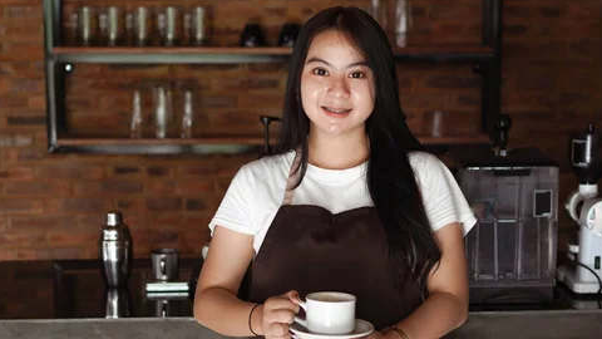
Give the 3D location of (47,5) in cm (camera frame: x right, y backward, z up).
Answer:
(-107, -437, 69)

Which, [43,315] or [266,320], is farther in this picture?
[43,315]

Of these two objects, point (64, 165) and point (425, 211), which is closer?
point (425, 211)

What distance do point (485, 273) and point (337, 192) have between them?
0.75 meters

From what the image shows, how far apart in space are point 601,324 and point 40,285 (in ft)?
4.84

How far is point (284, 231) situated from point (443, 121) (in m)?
2.82

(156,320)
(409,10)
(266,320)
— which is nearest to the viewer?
(266,320)

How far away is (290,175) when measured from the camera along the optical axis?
6.70 ft

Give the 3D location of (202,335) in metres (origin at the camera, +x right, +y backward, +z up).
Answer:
(-0.23, -2.44, -0.39)

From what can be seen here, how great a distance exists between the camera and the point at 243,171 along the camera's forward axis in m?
2.02

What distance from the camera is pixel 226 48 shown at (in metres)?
4.34

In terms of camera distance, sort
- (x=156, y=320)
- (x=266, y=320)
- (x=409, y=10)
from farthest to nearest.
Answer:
1. (x=409, y=10)
2. (x=156, y=320)
3. (x=266, y=320)

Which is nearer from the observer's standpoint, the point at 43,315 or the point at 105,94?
the point at 43,315

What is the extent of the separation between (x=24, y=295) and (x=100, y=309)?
276mm

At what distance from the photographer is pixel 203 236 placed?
4.73m

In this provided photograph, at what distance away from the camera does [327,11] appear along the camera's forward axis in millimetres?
1972

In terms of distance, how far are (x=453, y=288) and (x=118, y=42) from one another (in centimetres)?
281

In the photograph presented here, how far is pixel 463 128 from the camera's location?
4.72 meters

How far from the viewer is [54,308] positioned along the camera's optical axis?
101 inches

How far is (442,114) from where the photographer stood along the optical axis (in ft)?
15.3

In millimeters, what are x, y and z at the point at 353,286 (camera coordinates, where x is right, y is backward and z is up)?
(100, -1982, -225)

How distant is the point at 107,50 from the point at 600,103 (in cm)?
221

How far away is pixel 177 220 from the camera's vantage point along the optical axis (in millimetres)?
4703
